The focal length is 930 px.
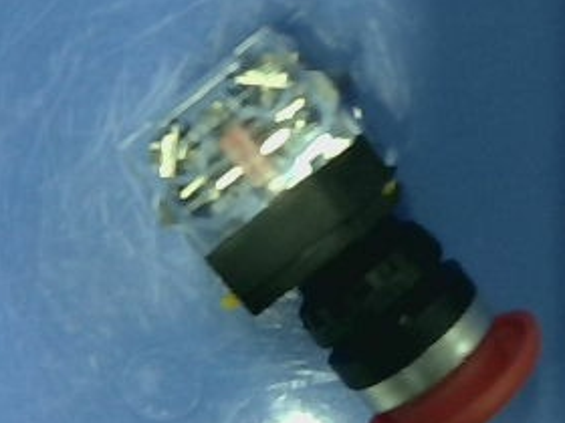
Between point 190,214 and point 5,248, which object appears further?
point 5,248

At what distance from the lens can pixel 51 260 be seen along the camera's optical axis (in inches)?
7.90

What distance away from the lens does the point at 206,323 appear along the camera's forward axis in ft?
0.657

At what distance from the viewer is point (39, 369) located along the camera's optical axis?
20.7 centimetres

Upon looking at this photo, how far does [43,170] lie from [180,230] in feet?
0.100

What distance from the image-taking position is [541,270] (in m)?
0.188

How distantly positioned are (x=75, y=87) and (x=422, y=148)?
0.071 m

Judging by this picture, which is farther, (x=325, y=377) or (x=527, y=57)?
(x=325, y=377)

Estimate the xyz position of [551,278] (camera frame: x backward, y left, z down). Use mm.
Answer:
(-188, -55, 14)

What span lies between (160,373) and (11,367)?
0.106ft

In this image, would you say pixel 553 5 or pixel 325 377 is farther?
pixel 325 377

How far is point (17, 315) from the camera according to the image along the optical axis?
0.672ft

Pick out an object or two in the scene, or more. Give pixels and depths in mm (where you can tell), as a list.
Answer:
- clear block [251, 139]
- red cap [469, 385]: 166 mm

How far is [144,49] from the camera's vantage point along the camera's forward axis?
18.7 cm

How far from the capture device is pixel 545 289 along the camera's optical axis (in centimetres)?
18.9

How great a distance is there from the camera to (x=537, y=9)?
175mm

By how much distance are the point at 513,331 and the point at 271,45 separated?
0.071m

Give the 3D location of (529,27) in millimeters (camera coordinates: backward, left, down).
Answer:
(-176, -48, -36)
